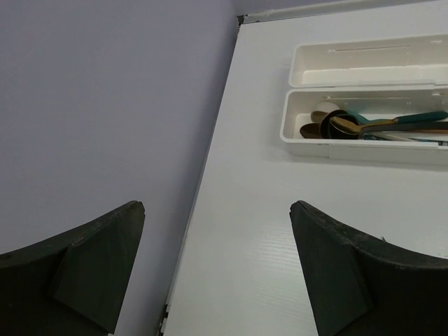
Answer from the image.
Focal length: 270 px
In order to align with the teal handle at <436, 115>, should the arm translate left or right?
That's right.
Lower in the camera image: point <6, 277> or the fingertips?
In the camera image, point <6, 277> appears lower than the fingertips.
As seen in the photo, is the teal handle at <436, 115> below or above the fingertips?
The teal handle at <436, 115> appears above the fingertips in the photo.
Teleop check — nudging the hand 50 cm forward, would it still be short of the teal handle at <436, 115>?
No.
